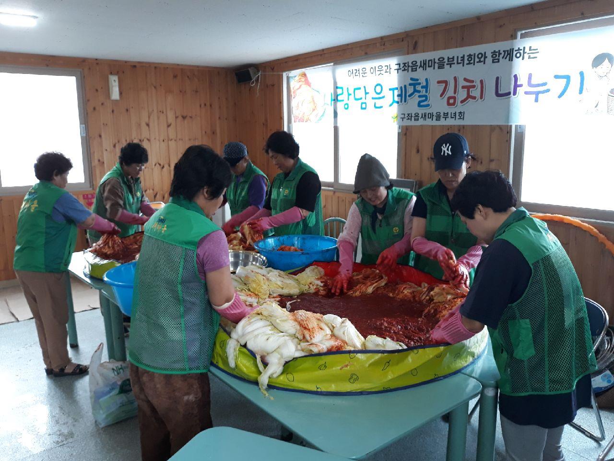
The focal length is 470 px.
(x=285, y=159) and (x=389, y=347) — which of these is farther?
(x=285, y=159)

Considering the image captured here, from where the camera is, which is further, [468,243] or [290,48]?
[290,48]

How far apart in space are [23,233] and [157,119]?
10.9 feet

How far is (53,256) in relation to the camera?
121 inches

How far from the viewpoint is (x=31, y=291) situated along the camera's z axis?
10.3ft

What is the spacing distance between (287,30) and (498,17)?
1.73 meters

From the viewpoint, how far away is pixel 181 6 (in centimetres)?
333

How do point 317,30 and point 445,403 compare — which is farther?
point 317,30

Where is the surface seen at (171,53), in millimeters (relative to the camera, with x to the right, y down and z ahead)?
(-1495, -1957, 5219)

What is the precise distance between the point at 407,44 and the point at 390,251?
105 inches

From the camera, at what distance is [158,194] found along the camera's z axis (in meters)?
6.15

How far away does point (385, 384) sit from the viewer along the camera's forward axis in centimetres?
143

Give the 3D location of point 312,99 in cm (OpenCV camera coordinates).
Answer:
(7, -151, 541)

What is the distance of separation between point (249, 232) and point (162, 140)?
3.69 meters

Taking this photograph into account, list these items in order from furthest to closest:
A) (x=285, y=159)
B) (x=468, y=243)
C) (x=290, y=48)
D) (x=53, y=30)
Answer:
(x=290, y=48) > (x=53, y=30) > (x=285, y=159) > (x=468, y=243)

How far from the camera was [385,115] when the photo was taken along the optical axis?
4.53 m

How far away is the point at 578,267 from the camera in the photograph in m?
3.32

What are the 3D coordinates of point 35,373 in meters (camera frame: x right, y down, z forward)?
(-1.89, 0.99, 3.27)

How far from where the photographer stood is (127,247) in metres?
2.98

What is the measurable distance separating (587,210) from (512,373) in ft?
7.75

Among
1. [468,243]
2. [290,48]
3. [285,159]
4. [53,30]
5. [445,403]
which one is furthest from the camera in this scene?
[290,48]

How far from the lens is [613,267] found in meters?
3.12

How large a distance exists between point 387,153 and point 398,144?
27cm
